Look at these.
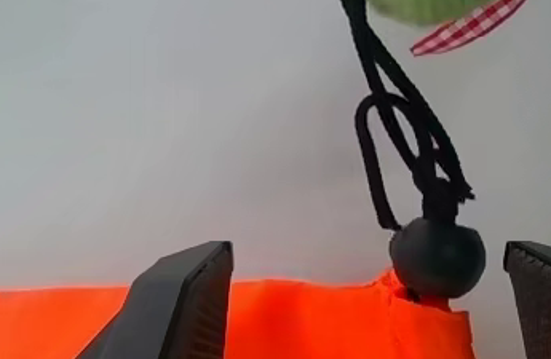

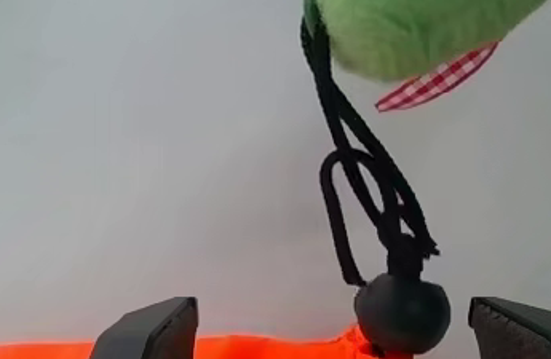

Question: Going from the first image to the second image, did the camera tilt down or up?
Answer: up

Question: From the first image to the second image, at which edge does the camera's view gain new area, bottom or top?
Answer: top

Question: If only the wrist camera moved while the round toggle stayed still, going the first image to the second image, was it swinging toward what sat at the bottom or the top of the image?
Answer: the top

